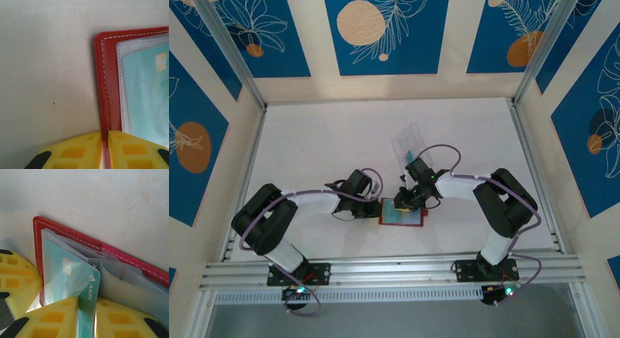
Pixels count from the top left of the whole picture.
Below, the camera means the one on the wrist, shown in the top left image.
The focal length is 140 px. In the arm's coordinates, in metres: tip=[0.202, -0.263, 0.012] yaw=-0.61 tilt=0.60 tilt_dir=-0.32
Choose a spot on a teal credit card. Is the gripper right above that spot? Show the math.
Teal credit card: pixel (151, 98)
Where the gripper would land: (104, 135)
Error right in the image: about 0.037 m
Error up in the image: about 0.021 m
Image right, in the arm's axes = (cos(yaw), sin(yaw)) = (cos(-0.61), sin(-0.61)) = (0.820, -0.573)
Image up, in the arm's axes = (-sin(yaw), cos(yaw)) = (0.573, 0.820)
Move = error right * image right + error up * image up = 0.037 * (0.820, -0.573) + 0.021 * (0.573, 0.820) = (0.042, -0.004) m
Goal = tip + move = (0.202, -0.263) + (0.042, -0.004) = (0.244, -0.267) m
Distance to move = sqrt(0.042^2 + (-0.004)^2) = 0.042 m
Lined up (within 0.02 m)? 0.042 >= 0.02, so no
